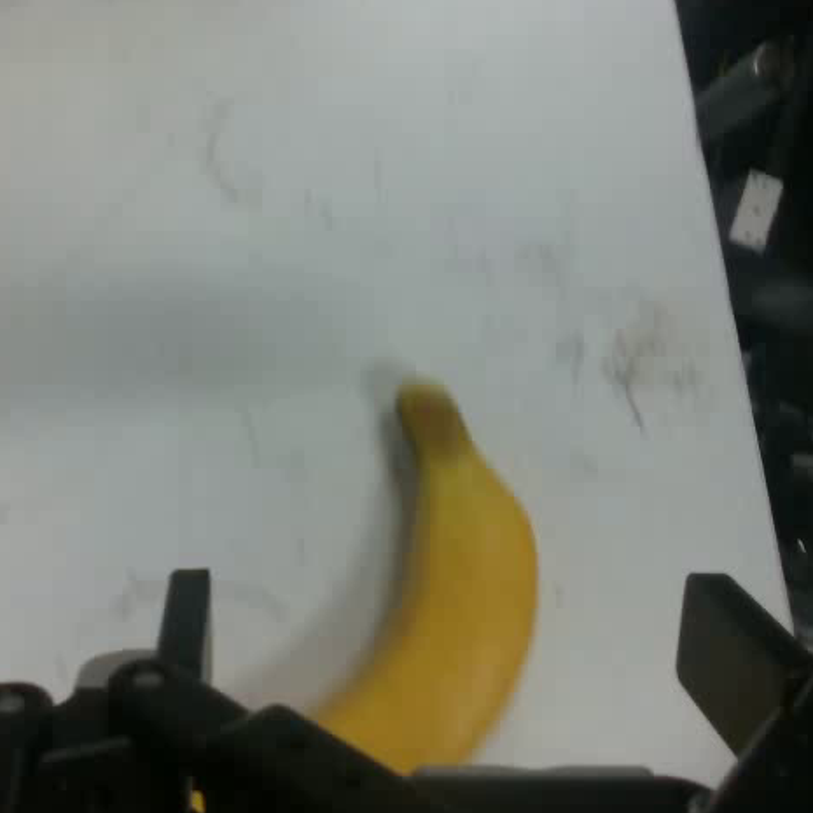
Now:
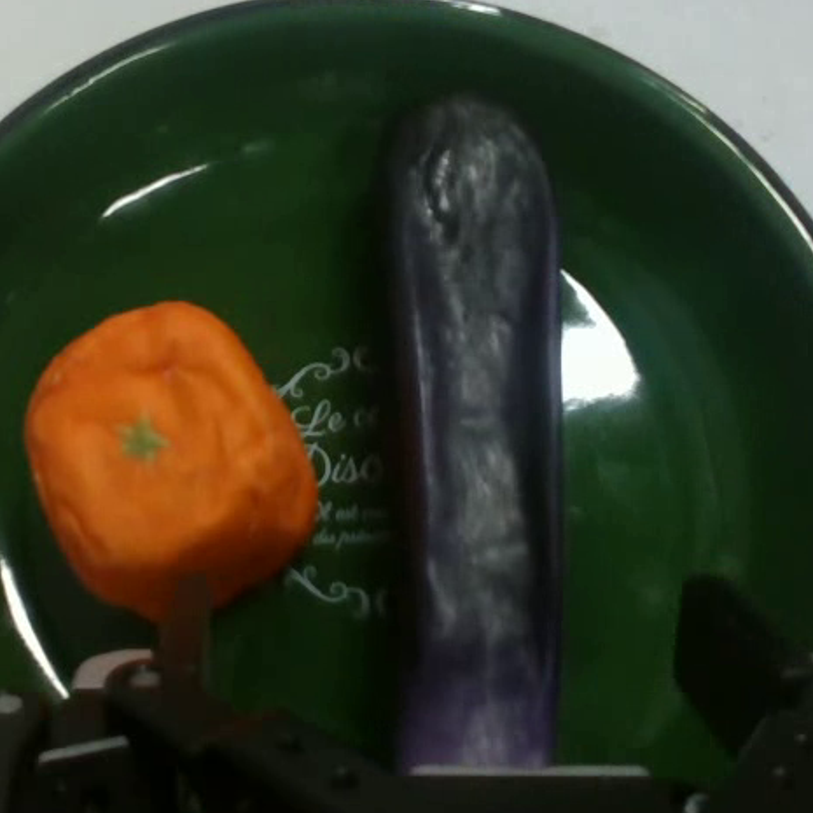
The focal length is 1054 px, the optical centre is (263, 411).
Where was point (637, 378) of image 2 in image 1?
out of view
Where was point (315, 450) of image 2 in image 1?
out of view
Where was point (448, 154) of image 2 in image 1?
out of view
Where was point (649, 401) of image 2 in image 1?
out of view
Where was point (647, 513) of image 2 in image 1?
out of view
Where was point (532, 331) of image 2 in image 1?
out of view
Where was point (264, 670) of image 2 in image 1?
out of view
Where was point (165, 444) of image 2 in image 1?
out of view
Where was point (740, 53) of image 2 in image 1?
out of view
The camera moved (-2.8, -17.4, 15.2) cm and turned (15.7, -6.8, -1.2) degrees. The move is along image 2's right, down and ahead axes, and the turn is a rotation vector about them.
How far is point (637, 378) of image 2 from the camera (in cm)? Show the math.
In image 1: out of view, so can't triangulate
Estimated depth ~ 25.0 cm
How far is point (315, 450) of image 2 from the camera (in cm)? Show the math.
In image 1: out of view, so can't triangulate
Estimated depth ~ 24.9 cm
